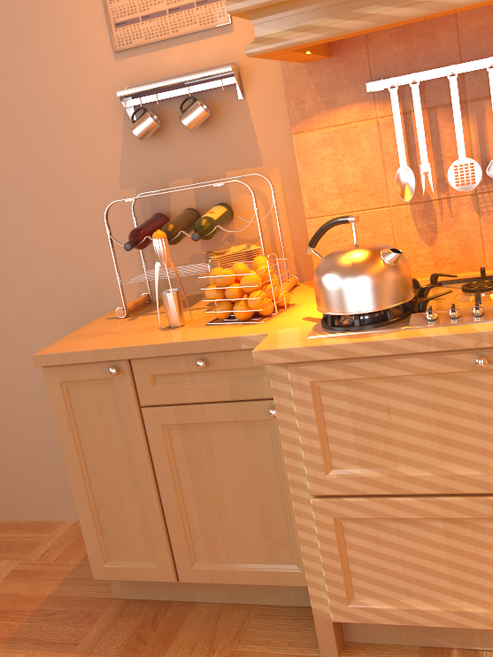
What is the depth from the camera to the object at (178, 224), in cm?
252.5
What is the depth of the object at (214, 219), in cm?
248.2
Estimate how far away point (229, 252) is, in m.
2.474
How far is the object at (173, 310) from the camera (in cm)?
229.2
